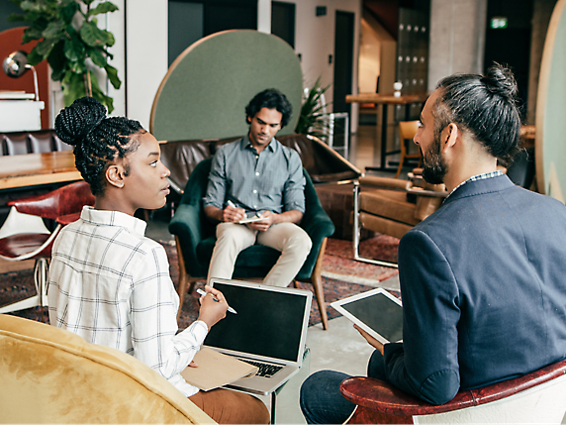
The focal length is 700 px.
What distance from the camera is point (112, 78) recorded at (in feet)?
18.0

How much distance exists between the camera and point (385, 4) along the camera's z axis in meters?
15.7

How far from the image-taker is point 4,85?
7.39 metres

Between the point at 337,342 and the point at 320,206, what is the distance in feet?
2.47

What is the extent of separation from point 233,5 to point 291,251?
8.22 metres

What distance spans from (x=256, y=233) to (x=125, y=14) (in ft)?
9.69

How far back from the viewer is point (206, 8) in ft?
34.3

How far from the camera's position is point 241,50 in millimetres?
6259

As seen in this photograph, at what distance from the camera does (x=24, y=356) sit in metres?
0.86

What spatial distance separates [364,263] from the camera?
16.1ft

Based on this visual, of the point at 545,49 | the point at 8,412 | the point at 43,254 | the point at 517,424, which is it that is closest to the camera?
the point at 8,412

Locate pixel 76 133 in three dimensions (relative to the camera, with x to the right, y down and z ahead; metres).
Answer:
(-0.46, -0.18, 1.53)

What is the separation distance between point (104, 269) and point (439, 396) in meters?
0.69

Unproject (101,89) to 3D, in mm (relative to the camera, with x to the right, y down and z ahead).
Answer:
(-1475, -999, 5608)

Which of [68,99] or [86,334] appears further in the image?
[68,99]

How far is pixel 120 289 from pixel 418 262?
58 cm

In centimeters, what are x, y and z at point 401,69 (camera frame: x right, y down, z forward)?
(243, -295, 1484)

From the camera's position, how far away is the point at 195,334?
1.52 meters

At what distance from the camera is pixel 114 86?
552 centimetres

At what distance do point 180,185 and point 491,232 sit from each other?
3899 millimetres

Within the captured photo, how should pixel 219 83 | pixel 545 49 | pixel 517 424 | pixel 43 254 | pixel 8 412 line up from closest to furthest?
1. pixel 8 412
2. pixel 517 424
3. pixel 43 254
4. pixel 545 49
5. pixel 219 83

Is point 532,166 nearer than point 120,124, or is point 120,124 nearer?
point 120,124

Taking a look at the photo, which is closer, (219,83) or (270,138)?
(270,138)
